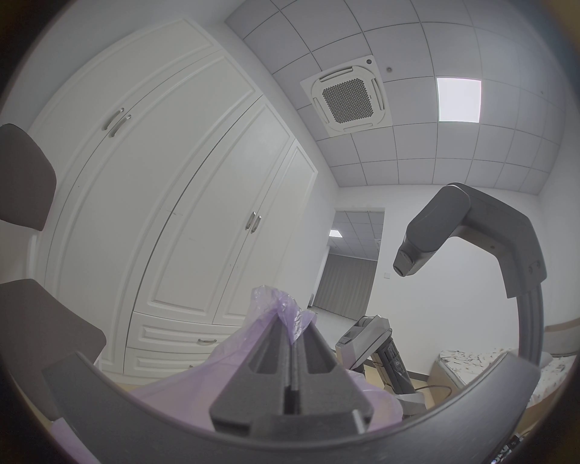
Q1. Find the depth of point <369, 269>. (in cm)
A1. 538.1 centimetres.

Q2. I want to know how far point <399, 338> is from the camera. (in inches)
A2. Depth: 61.7 inches.

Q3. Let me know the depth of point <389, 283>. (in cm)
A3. Roughly 195.4 centimetres.

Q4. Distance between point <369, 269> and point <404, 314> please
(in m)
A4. Approximately 3.980 metres.

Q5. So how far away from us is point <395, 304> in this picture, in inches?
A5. It's about 70.7 inches away.

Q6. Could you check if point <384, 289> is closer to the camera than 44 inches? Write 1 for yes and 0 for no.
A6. 0

